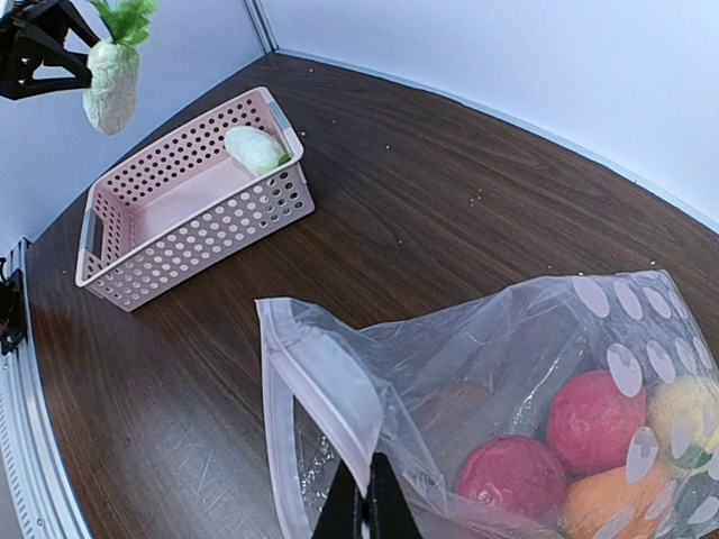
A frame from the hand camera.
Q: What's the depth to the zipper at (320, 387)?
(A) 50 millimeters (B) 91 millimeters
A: B
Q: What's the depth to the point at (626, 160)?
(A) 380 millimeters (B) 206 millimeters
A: A
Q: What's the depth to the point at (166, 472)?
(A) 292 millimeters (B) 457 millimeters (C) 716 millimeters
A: A
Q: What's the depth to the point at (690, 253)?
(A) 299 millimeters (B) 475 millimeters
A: A
